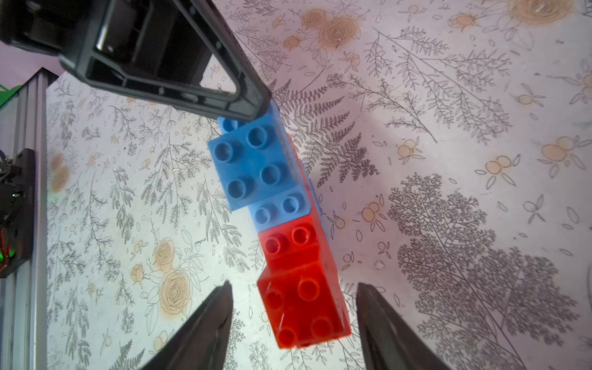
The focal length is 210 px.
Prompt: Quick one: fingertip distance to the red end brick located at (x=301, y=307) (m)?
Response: Around 0.006 meters.

